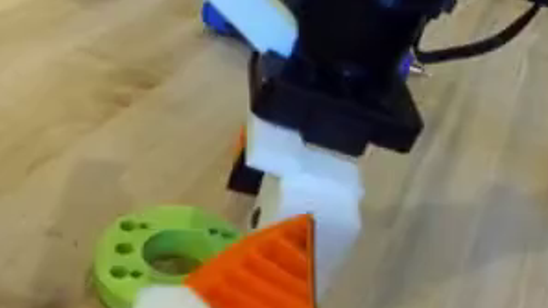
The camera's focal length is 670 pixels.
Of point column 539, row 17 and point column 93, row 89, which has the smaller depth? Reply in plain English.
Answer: For point column 539, row 17 versus point column 93, row 89, closer to the camera is point column 93, row 89.
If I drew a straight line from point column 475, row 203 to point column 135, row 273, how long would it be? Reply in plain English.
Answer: Point column 135, row 273 lies at a distance from point column 475, row 203 of about 26.1 centimetres.
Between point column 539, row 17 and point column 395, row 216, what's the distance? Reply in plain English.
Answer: The 3D distance between point column 539, row 17 and point column 395, row 216 comes to 52.4 centimetres.
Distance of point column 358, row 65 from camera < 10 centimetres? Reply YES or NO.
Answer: NO
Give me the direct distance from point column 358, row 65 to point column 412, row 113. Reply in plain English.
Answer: The actual distance between point column 358, row 65 and point column 412, row 113 is close to 2.8 centimetres.
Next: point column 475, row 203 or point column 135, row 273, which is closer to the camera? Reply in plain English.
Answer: In the depth comparison of point column 475, row 203 and point column 135, row 273, the closer one is point column 135, row 273.
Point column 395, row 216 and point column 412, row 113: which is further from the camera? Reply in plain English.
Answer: In terms of distance to the camera, between point column 395, row 216 and point column 412, row 113 the larger belongs to point column 395, row 216.
